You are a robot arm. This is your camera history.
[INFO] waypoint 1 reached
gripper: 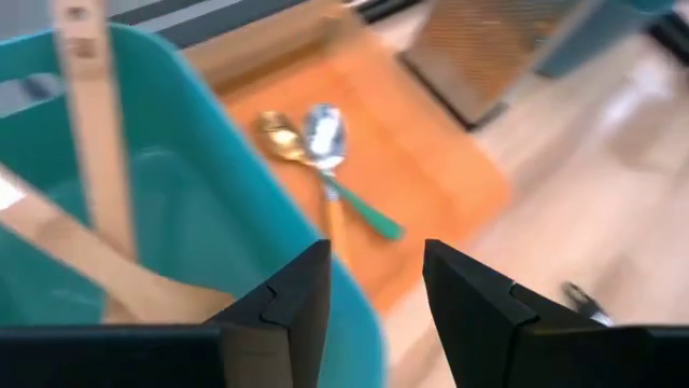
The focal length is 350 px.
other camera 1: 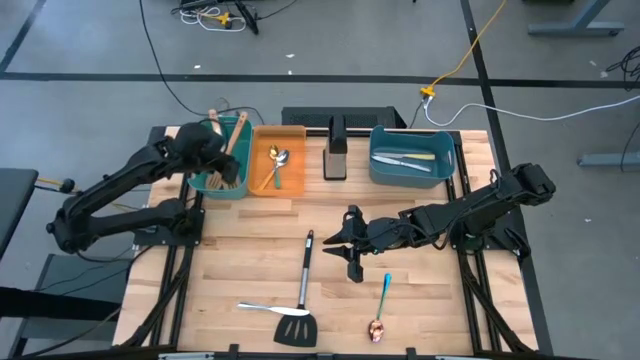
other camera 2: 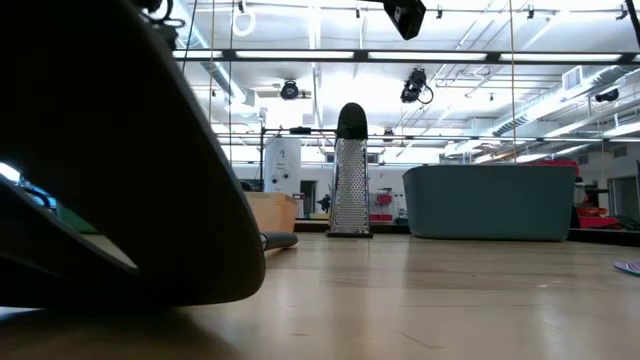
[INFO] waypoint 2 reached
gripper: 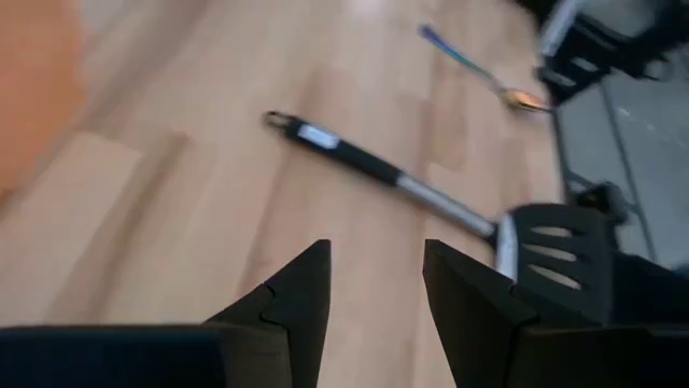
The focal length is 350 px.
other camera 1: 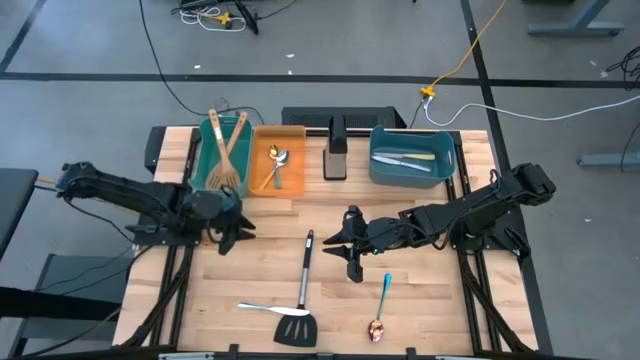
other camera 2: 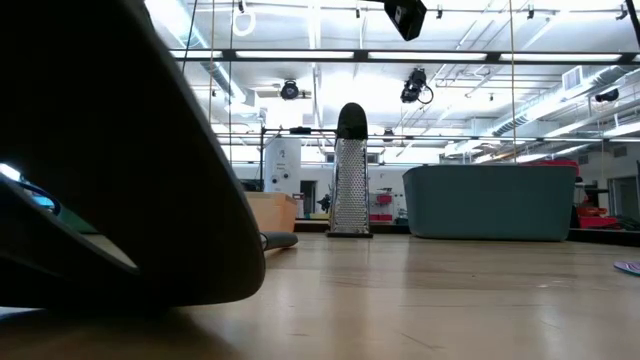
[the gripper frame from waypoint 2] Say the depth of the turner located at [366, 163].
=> 30.4 cm
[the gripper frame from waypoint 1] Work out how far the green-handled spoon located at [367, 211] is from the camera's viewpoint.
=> 31.9 cm
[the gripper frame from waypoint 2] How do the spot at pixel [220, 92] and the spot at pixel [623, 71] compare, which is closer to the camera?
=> the spot at pixel [220, 92]
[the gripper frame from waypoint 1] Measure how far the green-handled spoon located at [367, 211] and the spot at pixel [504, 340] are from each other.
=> 25.7 cm
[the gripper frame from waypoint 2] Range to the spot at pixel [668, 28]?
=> 63.6 cm
